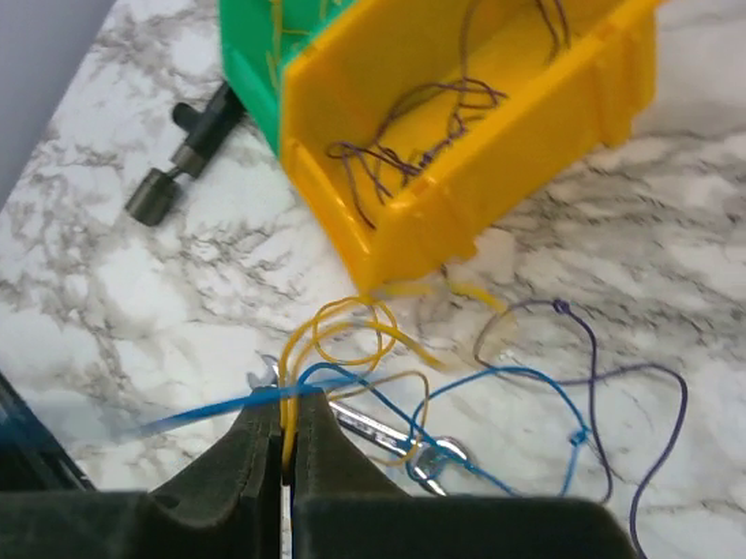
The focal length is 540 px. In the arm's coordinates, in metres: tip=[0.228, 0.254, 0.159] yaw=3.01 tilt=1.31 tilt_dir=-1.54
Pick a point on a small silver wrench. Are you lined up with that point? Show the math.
Small silver wrench: at (428, 462)
Spot straight below the gripper: (451, 463)
Offset right in the image ≈ -0.011 m
Offset up in the image ≈ 0.002 m
Image right, in the arm's axes = (cos(yaw), sin(yaw)) = (cos(3.01), sin(3.01)) = (-0.991, 0.131)
Image up, in the arm's axes = (-sin(yaw), cos(yaw)) = (-0.131, -0.991)
Move = offset right × image right + offset up × image up = -0.011 × (-0.991, 0.131) + 0.002 × (-0.131, -0.991) = (0.011, -0.003) m
Goal = tip + move = (0.228, 0.254) + (0.011, -0.003) = (0.239, 0.251) m
Length of the move = √(0.011² + (-0.003)²) = 0.011 m
Lined up (within 0.02 m)? 0.011 < 0.02, so yes
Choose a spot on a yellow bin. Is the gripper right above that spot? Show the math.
Yellow bin: at (574, 98)
Spot straight below the gripper: (451, 463)
Offset right in the image ≈ 0.087 m
Offset up in the image ≈ 0.134 m
Image right, in the arm's axes = (cos(yaw), sin(yaw)) = (cos(3.01), sin(3.01)) = (-0.991, 0.131)
Image up, in the arm's axes = (-sin(yaw), cos(yaw)) = (-0.131, -0.991)
Move = offset right × image right + offset up × image up = 0.087 × (-0.991, 0.131) + 0.134 × (-0.131, -0.991) = (-0.104, -0.121) m
Goal = tip + move = (0.228, 0.254) + (-0.104, -0.121) = (0.124, 0.133) m
Length of the move = √((-0.104)² + (-0.121)²) = 0.160 m
Lined up (within 0.02 m)? 0.160 ≥ 0.02, so no
